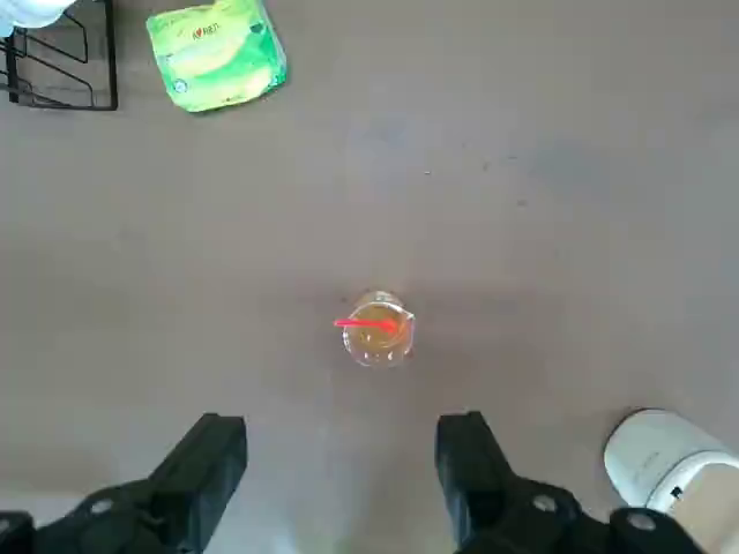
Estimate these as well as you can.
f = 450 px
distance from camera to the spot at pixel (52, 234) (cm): 59.6
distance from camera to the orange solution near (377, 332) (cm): 58.0
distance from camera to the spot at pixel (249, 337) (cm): 60.9
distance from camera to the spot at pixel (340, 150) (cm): 56.2
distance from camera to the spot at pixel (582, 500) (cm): 63.1
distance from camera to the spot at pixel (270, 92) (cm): 55.4
